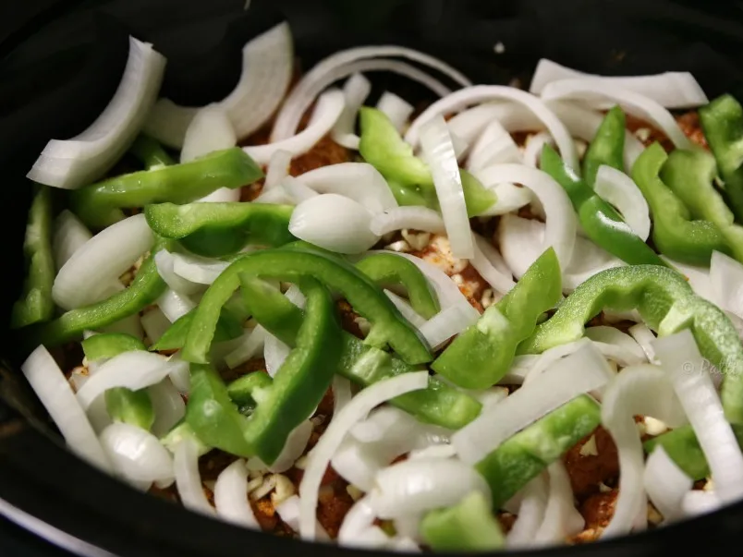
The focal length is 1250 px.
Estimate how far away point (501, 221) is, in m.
0.438
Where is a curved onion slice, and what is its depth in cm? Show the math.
Position in the image: (343, 61)
Opposite edges: (286, 101), (441, 61)
Apparent size = √((441 − 286)² + (101 − 61)²) = 160 px
Actual size ≈ 6.0 cm
Distance = focal length × actual size ÷ apparent size = 1250 × 6.0 ÷ 160 = 46.9 cm
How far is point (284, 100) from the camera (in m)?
0.468
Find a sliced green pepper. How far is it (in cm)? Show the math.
Position in the image: (296, 272)
Opposite edges: (204, 293), (422, 338)
Apparent size = √((422 − 204)² + (338 − 293)²) = 223 px
Actual size ≈ 6.8 cm
Distance = focal length × actual size ÷ apparent size = 1250 × 6.8 ÷ 223 = 38.1 cm
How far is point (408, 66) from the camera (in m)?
0.477
